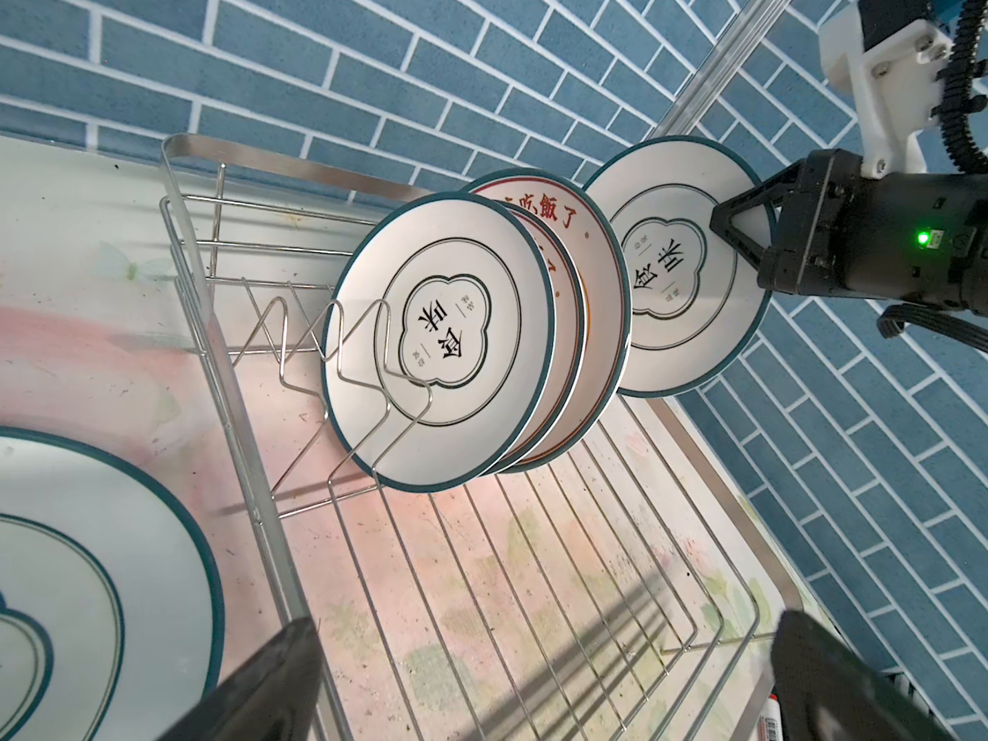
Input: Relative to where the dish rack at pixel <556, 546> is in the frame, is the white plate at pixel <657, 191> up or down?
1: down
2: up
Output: 2
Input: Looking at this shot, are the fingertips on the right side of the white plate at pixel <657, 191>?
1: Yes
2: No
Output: 2
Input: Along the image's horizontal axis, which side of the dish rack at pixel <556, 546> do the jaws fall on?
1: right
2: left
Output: 2
